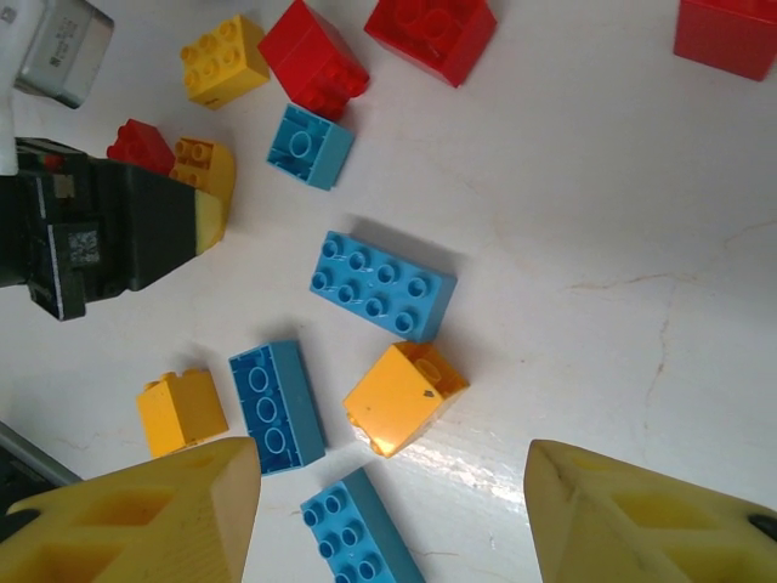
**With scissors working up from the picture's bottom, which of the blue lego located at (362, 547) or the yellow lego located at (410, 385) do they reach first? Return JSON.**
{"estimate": "the blue lego"}

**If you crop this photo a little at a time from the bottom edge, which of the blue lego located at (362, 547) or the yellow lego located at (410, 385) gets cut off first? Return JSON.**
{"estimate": "the blue lego"}

